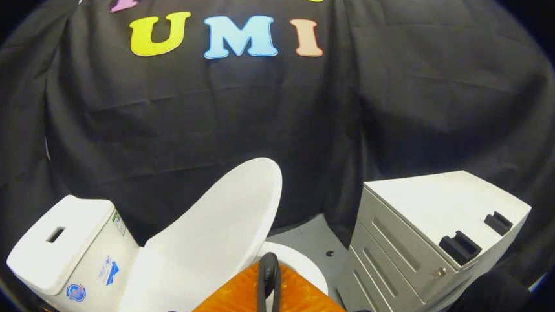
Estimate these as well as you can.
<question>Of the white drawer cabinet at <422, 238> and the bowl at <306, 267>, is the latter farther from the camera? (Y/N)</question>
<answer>Y</answer>
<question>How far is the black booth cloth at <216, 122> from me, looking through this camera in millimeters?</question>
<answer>998 millimetres</answer>
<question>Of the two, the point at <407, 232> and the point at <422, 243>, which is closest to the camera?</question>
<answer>The point at <422, 243></answer>
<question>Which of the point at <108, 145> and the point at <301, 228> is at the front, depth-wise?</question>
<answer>The point at <108, 145></answer>
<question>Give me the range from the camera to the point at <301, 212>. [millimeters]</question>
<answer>1372 millimetres</answer>
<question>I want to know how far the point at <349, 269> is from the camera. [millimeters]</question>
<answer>592 millimetres</answer>
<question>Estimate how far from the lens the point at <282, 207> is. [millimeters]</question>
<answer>1298 millimetres</answer>
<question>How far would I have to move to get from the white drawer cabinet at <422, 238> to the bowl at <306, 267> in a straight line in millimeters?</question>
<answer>276 millimetres</answer>
